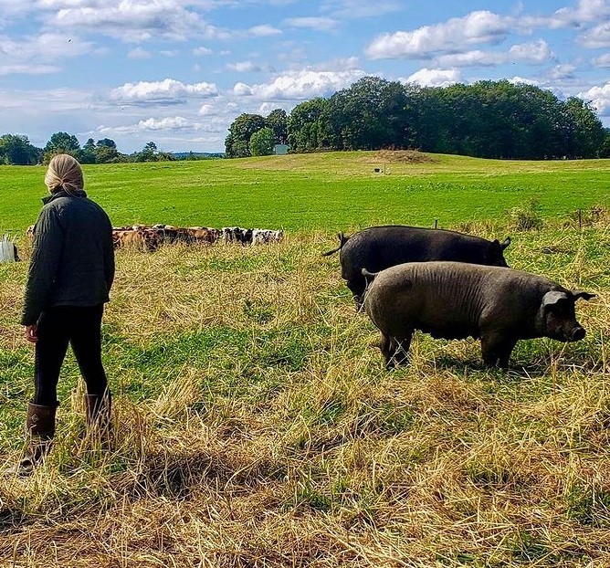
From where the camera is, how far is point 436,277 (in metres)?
6.72

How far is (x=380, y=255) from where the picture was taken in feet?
30.0

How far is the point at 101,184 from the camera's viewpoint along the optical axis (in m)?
49.3

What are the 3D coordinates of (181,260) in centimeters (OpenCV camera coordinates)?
(-239, -45, 1327)

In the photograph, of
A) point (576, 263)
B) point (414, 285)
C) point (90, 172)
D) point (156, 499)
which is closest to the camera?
point (156, 499)

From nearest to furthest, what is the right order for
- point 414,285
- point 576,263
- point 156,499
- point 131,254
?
point 156,499 → point 414,285 → point 576,263 → point 131,254

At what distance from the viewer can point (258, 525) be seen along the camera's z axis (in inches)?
166

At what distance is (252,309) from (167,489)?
4.59m

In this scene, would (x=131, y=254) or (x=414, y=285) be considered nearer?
(x=414, y=285)

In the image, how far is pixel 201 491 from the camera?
182 inches

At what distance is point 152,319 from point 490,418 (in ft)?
15.8

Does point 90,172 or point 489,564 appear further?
point 90,172

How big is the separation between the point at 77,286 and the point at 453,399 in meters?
3.17

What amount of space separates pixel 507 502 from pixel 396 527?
73 centimetres

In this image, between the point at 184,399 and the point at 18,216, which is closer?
the point at 184,399

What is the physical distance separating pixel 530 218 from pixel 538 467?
12.0 meters

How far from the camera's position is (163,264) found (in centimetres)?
1298

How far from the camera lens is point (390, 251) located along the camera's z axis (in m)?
9.13

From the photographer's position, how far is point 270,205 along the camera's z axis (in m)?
28.9

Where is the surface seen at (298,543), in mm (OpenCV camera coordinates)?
(-40, 1514, 4000)

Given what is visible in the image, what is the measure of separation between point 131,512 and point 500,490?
2395 mm

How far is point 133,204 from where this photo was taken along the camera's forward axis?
33188 millimetres

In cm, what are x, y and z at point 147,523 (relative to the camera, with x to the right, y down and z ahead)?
(-98, 149, 426)
